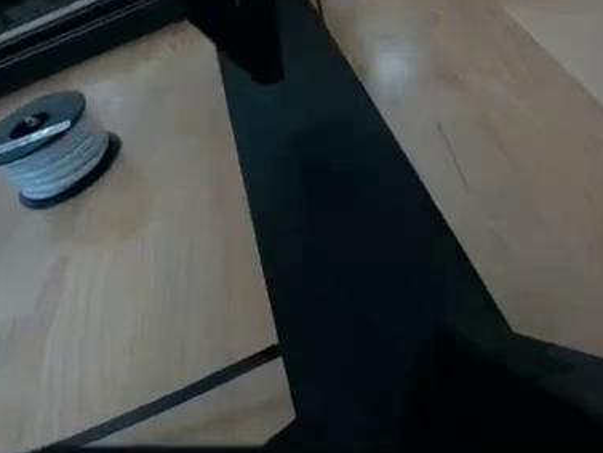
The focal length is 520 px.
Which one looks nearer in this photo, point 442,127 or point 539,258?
point 539,258

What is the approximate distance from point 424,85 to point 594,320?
146 millimetres

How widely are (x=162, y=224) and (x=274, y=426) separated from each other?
0.123m

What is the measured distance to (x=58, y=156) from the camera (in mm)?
293

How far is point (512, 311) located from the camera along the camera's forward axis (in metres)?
0.149

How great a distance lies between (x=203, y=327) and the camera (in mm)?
197

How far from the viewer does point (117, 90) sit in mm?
377

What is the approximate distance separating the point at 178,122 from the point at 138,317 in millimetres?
136

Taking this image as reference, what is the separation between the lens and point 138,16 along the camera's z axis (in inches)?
16.81

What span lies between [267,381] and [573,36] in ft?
0.665

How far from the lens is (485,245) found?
0.557 ft

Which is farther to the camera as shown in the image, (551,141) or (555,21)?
(555,21)

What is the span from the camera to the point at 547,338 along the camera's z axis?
13.9 centimetres

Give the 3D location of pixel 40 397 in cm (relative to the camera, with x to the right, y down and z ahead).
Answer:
(-9.6, 6.4, 20.6)

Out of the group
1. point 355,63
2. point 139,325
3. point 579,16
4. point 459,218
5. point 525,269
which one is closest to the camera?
point 525,269

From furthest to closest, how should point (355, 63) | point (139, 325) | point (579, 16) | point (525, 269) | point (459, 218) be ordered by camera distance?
point (355, 63) → point (579, 16) → point (139, 325) → point (459, 218) → point (525, 269)

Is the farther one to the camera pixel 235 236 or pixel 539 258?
pixel 235 236

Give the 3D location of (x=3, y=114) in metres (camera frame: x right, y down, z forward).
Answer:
(-0.217, -0.082, 0.423)

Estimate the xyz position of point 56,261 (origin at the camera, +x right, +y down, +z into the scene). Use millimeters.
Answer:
(-114, 17, 263)

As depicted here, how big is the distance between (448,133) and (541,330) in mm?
102

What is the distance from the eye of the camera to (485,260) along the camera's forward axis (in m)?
0.166

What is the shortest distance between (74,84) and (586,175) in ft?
1.210

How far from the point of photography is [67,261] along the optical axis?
259 millimetres
